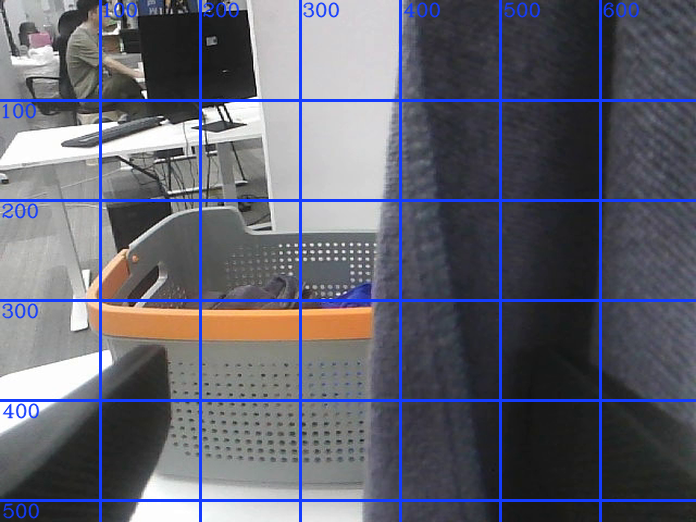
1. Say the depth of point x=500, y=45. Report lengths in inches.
around 3.4 in
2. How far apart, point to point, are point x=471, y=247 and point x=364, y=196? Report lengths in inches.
around 26.4 in
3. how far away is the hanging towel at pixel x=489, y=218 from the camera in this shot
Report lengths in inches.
around 3.8 in
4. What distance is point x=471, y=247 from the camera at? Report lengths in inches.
around 3.8 in
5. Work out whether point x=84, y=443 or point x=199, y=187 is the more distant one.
point x=199, y=187
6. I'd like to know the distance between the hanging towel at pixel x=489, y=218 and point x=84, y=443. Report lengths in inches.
around 3.0 in
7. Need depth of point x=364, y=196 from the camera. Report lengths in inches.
around 30.1 in
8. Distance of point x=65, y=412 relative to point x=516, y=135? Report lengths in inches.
around 3.4 in
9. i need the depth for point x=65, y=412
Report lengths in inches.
around 3.4 in
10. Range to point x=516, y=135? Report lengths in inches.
around 3.7 in
